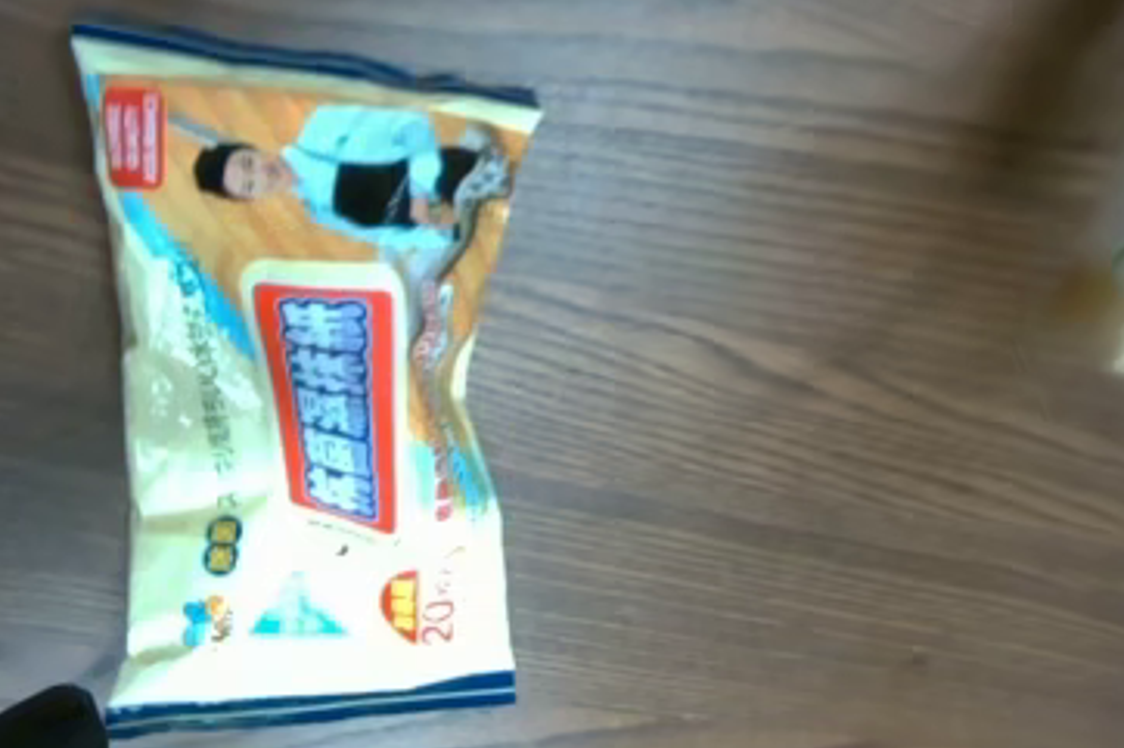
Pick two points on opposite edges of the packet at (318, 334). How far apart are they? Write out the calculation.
True size: about 21.8 cm
Edge pixels: (304, 55), (338, 715)
Size in pixels = sqrt((338 - 304)^2 + (715 - 55)^2) = 661 px
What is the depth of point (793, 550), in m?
0.424
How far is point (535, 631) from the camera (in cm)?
39.7
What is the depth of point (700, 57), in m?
0.366
